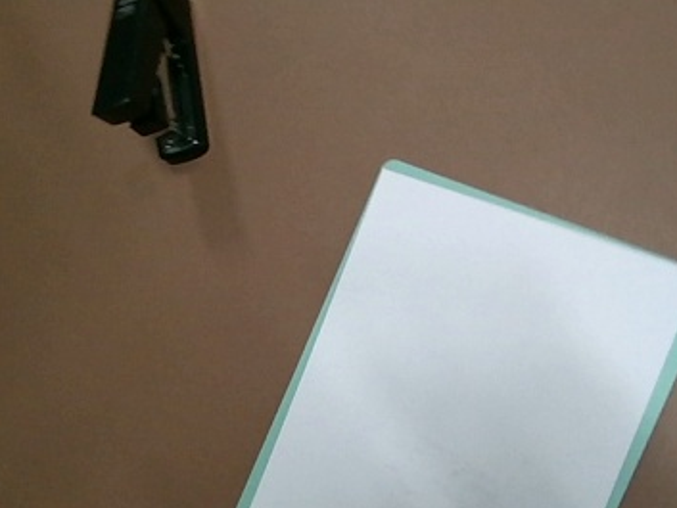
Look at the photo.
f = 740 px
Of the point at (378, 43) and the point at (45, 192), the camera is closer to the point at (378, 43).
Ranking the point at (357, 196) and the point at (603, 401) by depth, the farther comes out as the point at (357, 196).
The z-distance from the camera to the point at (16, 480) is 57.8 cm.
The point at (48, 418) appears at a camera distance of 57.6 cm.
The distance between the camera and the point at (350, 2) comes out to 54.0 cm.
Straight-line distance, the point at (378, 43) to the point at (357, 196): 10.9 cm.
